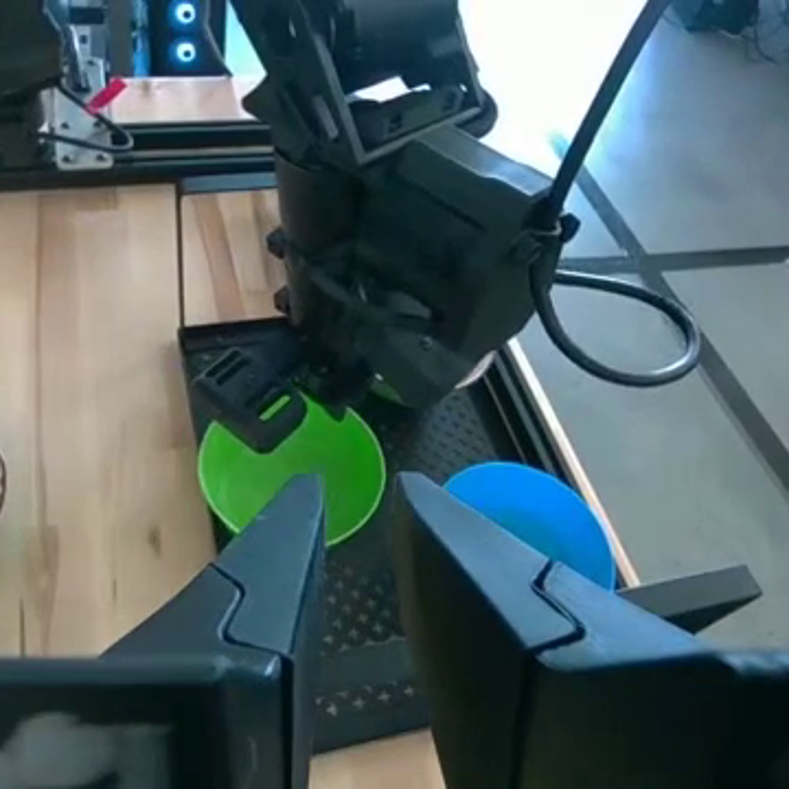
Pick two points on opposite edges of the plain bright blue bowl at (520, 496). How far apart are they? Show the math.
Actual size: about 9.6 cm
Edge pixels: (475, 467), (612, 558)
Size in the image = sqrt((612 - 475)^2 + (558 - 467)^2) = 164 px
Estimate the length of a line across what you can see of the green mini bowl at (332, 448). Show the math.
Actual size: about 11.8 cm
Edge pixels: (200, 458), (383, 480)
Size in the image = sqrt((383 - 200)^2 + (480 - 458)^2) = 184 px
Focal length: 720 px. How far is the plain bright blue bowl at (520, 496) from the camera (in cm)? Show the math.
Distance = focal length * actual size / size in the image = 720 * 9.6 / 164 = 42.1 cm
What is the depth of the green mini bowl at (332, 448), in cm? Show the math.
Distance = focal length * actual size / size in the image = 720 * 11.8 / 184 = 46.2 cm
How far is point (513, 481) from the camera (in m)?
0.456
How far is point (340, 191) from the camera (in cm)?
29.6
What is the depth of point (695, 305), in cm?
196.1
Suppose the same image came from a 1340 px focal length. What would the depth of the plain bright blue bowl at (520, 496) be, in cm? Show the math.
Distance = focal length * actual size / size in the image = 1340 * 9.6 / 164 = 78.4 cm
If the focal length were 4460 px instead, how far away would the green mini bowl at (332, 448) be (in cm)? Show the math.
Distance = focal length * actual size / size in the image = 4460 * 11.8 / 184 = 286.0 cm
